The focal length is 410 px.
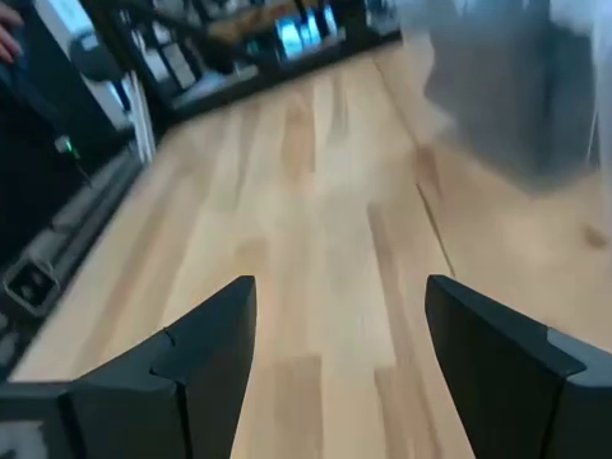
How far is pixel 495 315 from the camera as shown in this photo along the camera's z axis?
3.19 inches

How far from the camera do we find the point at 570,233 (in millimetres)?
243

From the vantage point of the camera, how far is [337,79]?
0.623 meters

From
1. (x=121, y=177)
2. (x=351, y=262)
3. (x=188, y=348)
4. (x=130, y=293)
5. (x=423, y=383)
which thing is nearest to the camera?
(x=188, y=348)

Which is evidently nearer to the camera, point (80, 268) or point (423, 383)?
point (423, 383)

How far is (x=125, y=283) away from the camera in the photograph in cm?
39.5

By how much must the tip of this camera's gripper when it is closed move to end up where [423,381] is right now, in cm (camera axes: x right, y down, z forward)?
(4.8, 5.9, 10.0)

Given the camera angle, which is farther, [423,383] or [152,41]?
[152,41]

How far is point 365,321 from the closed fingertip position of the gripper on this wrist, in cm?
15.2

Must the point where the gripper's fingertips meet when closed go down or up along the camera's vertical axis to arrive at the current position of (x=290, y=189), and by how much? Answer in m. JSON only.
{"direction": "up", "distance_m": 0.059}

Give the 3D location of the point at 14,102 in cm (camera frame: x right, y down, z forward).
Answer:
(-49.8, -21.7, 71.2)

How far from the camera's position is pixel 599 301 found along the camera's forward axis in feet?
0.669

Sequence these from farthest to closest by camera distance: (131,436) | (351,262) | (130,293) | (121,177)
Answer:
(121,177), (130,293), (351,262), (131,436)

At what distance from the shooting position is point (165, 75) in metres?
0.714

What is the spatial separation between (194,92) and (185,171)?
0.239 m

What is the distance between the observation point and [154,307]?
34.9 cm

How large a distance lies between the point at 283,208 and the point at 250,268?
0.257 feet

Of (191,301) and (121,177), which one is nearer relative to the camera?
(191,301)

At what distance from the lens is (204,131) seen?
2.181ft

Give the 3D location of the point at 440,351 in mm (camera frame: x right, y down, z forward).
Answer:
(32, 29, 98)

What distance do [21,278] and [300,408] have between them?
313 millimetres

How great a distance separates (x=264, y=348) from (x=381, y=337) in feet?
0.254

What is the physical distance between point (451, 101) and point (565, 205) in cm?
12.5

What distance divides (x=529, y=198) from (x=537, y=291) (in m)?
0.084

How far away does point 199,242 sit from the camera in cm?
40.5

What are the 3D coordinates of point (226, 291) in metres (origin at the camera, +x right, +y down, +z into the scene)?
(-0.018, 0.014, 0.095)

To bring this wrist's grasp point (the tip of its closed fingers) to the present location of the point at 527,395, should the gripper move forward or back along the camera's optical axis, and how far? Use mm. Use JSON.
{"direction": "back", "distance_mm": 42}
